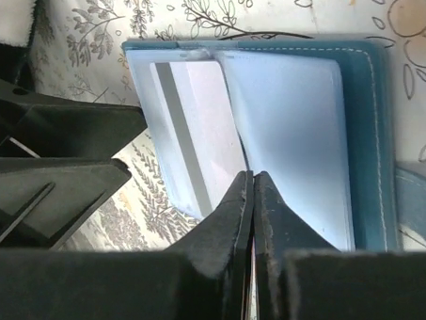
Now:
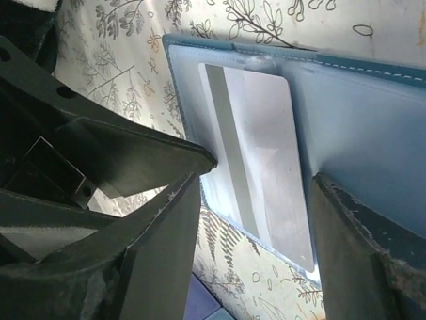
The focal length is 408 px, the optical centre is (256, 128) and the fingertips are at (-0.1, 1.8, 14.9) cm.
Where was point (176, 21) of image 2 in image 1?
[142, 33]
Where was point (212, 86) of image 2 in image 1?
[162, 81]
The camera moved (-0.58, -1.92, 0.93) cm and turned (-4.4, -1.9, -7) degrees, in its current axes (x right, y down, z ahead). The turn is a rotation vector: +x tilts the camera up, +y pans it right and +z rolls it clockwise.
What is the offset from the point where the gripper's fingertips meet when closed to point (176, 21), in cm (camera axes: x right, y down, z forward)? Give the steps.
Same point in image 1: (142, 33)
Lens distortion: small
With the camera's turn undone = (142, 33) rotated by (4.4, 1.9, 7) degrees = (169, -12)
Shift in y = -12 - 21 = -33 px
Pixels from centre = -12 - 128 = -140 px
Depth = (focal length * move down - pixels from centre * move ahead) / shift = (408 * (-1.92) - (-140) * 0.93) / (-33) = (-783.36 - (-130.2)) / (-33) = -653.16 / (-33) = 19.8 cm
Right of the camera = (x - centre x) * depth / focal length = (176 - 256) * 19.8 / 408 = -3.9 cm
Down from the camera = (y - centre y) * depth / focal length = (21 - 128) * 19.8 / 408 = -5.2 cm
Offset = (right, down, depth) - fingertips = (-3.9, -5.2, 19.8) - (-0.1, 1.8, 14.9) = (-3.8, -7.0, 4.9) cm
Would the fingertips close on that exact spot? no
